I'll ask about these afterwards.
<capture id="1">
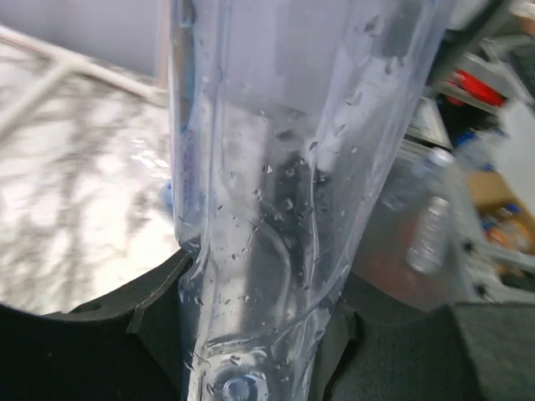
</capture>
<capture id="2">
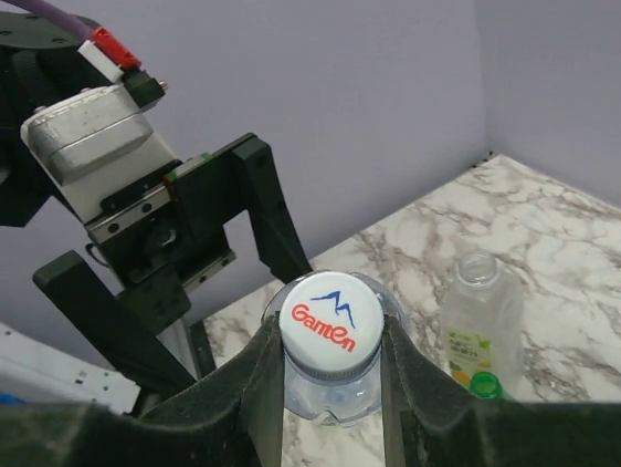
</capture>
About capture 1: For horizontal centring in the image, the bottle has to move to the left.
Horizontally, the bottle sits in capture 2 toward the right.
